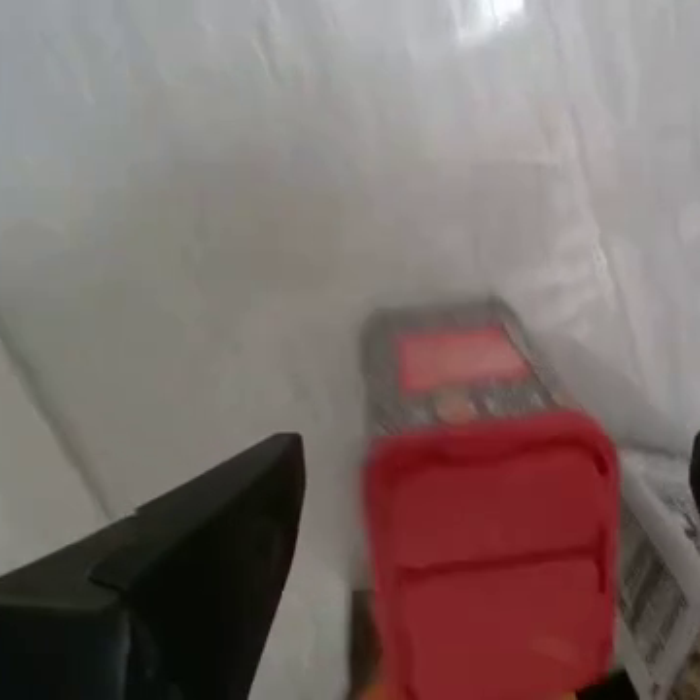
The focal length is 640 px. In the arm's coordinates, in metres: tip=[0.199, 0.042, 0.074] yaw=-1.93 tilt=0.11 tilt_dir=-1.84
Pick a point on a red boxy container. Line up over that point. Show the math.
Red boxy container: at (485, 535)
Where the gripper would land: (504, 463)
Offset right in the image ~ -0.005 m
Offset up in the image ~ -0.009 m
Image right, in the arm's axes = (cos(yaw), sin(yaw)) = (cos(-1.93), sin(-1.93)) = (-0.352, -0.936)
Image up, in the arm's axes = (-sin(yaw), cos(yaw)) = (0.936, -0.352)
Move = offset right * image right + offset up * image up = -0.005 * (-0.352, -0.936) + (-0.009) * (0.936, -0.352) = (-0.007, 0.008) m
Target = tip + move = (0.199, 0.042) + (-0.007, 0.008) = (0.192, 0.050) m
Length of the move = sqrt((-0.007)**2 + 0.008**2) = 0.011 m
Lined up already (within 0.02 m)? 0.011 < 0.02, so yes
